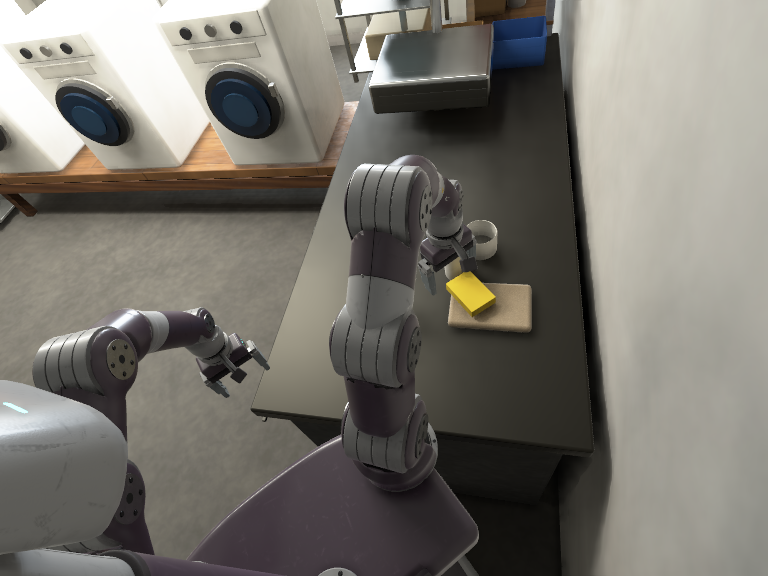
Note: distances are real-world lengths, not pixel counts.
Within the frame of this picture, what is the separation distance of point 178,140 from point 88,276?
114.3cm

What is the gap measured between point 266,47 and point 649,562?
2233mm

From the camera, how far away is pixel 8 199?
3.385m

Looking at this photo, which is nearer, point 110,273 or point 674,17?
point 674,17

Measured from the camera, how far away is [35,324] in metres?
2.812

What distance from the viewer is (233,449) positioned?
2081 millimetres

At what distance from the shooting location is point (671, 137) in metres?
0.712

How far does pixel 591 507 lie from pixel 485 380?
1.500ft

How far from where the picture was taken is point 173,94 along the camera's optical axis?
266.5cm

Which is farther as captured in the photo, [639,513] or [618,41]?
[618,41]

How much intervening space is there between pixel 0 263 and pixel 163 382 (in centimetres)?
198.8

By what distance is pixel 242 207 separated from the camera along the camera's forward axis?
10.203 feet

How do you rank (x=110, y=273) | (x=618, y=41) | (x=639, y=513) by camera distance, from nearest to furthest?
1. (x=639, y=513)
2. (x=618, y=41)
3. (x=110, y=273)

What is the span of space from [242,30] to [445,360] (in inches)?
68.59

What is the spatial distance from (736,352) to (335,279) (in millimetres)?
1059

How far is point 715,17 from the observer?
1.895ft

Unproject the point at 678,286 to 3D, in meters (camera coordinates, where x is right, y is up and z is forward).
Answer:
(0.443, 0.002, 0.661)

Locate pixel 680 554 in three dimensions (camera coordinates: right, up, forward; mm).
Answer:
(416, -374, 617)

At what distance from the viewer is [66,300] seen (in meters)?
2.889

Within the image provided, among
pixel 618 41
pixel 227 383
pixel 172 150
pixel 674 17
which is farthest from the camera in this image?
pixel 172 150

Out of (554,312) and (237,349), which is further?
(554,312)

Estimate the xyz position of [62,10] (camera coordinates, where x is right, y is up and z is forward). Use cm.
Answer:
(-167.6, 144.7, 229.3)

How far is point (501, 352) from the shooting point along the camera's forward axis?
1.148 m
